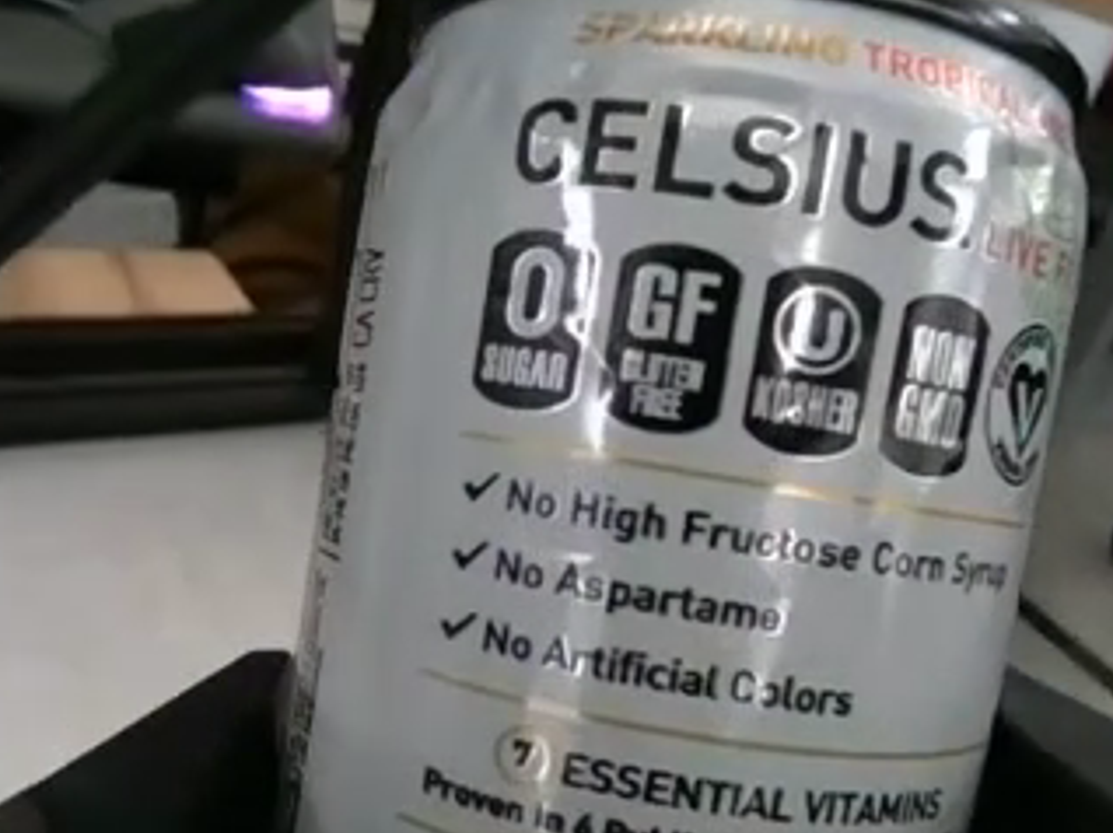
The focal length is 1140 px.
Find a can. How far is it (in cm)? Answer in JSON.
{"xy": [719, 274], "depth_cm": 6.9}
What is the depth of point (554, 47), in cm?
7.3
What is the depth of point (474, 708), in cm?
7.1
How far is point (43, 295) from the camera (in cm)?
51.3
